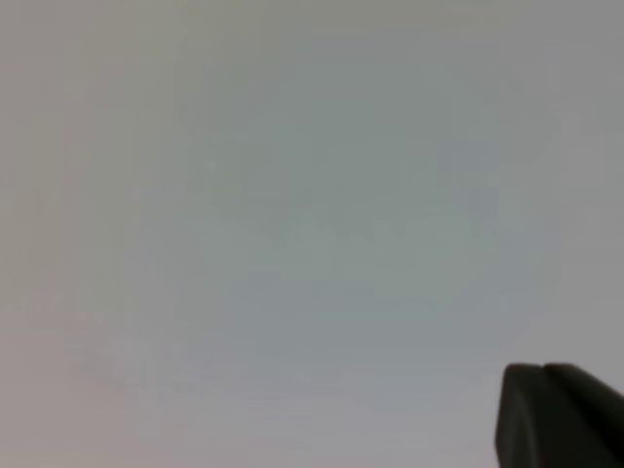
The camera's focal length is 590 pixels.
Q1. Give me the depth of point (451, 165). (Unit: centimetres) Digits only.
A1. 48.4

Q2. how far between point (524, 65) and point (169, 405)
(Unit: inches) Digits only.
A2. 16.6

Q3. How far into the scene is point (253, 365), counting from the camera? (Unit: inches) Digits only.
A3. 21.2

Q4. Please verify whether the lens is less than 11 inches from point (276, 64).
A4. No.

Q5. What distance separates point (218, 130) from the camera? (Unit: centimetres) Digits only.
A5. 48.2

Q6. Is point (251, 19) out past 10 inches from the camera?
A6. Yes.

